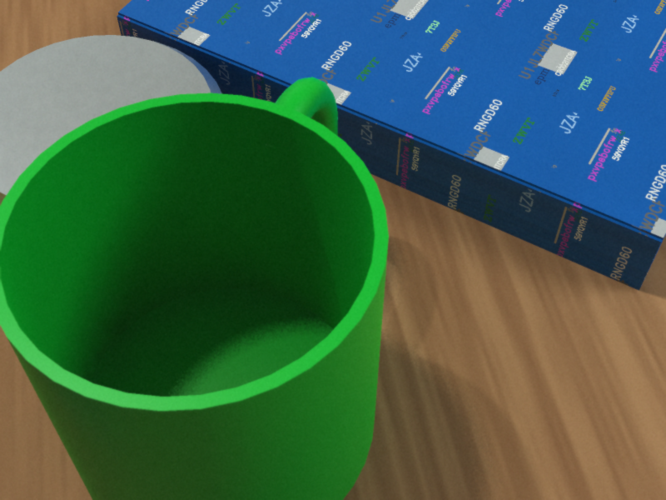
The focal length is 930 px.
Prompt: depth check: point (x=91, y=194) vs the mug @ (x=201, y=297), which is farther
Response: the mug @ (x=201, y=297)

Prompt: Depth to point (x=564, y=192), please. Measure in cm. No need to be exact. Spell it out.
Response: twenty-eight centimetres

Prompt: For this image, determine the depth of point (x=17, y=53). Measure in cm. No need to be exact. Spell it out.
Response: thirty-six centimetres

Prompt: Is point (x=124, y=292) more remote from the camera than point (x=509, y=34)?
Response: no

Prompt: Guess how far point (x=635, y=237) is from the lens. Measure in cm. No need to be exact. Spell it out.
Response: twenty-eight centimetres

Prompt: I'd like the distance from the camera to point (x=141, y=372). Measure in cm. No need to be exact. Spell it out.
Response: twenty-seven centimetres

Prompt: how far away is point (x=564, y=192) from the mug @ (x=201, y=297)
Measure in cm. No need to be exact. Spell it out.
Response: twelve centimetres

